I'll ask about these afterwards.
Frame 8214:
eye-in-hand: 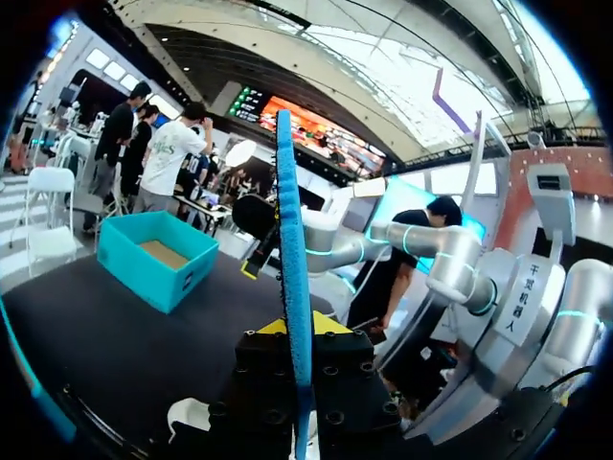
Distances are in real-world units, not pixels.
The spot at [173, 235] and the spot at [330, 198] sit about 22.0 feet from each other.
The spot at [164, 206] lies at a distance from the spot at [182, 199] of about 1.3 feet.
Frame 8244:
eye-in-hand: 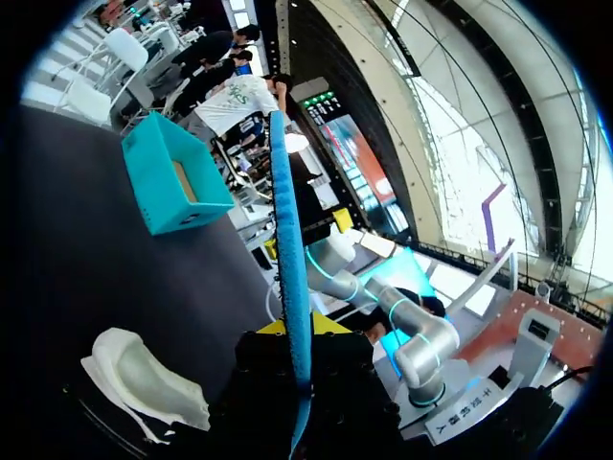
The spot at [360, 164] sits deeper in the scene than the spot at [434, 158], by 6.3 feet.
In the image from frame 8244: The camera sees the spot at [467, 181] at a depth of 12.1 feet.
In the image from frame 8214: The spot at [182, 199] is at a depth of 6.0 feet.
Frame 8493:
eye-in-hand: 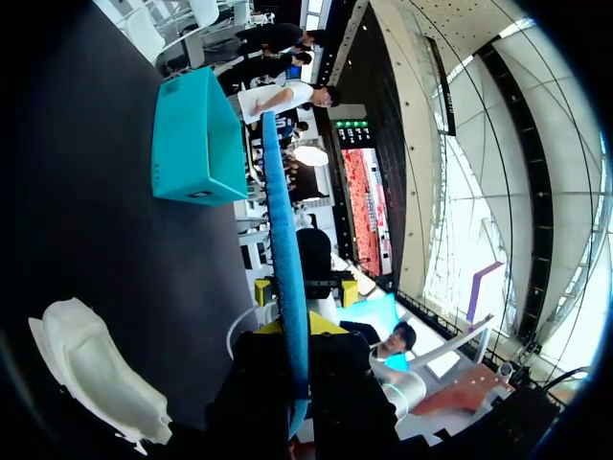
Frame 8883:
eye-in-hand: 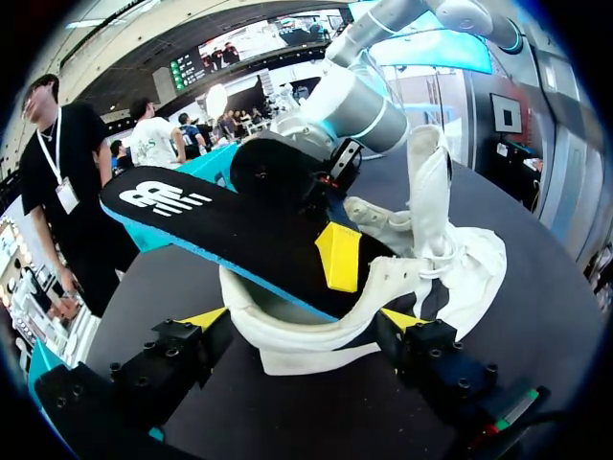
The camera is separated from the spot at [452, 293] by 0.4 feet.
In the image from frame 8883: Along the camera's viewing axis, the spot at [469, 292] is 0.4 feet out.
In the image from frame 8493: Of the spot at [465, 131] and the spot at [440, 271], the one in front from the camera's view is the spot at [465, 131].
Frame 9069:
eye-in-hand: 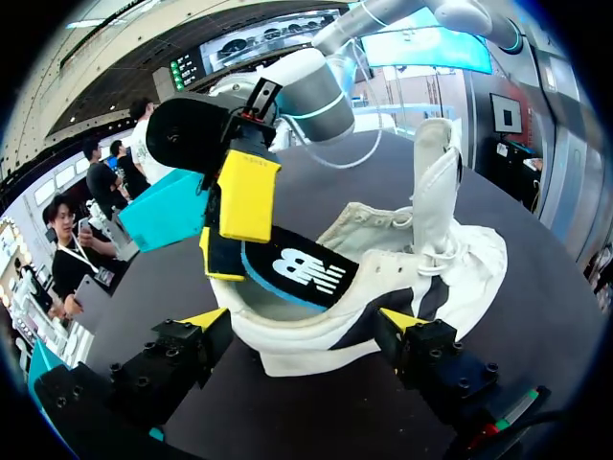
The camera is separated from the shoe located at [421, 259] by 0.4 feet.
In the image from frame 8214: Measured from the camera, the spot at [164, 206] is 4.8 feet away.
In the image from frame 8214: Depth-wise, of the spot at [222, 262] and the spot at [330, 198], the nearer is the spot at [222, 262].
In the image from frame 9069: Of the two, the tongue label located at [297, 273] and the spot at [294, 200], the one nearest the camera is the tongue label located at [297, 273].
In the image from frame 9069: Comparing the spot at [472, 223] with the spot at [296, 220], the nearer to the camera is the spot at [472, 223].
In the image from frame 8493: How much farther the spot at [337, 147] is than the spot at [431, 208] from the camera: 4.2 feet.
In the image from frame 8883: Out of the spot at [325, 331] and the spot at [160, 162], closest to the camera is the spot at [325, 331].
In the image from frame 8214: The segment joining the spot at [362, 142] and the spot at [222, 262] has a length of 21.8 feet.
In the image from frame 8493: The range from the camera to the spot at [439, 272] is 15.5 feet.
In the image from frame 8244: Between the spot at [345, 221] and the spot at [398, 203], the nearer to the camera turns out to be the spot at [345, 221].
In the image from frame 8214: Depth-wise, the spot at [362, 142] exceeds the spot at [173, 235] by 18.0 feet.
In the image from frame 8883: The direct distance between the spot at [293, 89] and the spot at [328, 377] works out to 12.3 feet.
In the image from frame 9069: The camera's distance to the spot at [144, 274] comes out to 1.2 feet.
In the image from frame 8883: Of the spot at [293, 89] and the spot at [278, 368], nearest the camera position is the spot at [278, 368].
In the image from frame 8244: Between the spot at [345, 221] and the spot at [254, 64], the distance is 26.8 feet.
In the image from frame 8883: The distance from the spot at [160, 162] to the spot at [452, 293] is 6.4 feet.
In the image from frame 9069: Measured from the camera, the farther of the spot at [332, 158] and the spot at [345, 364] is the spot at [332, 158].
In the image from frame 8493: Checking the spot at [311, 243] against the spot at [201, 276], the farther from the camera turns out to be the spot at [201, 276].
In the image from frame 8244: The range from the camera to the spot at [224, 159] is 6.2 feet.
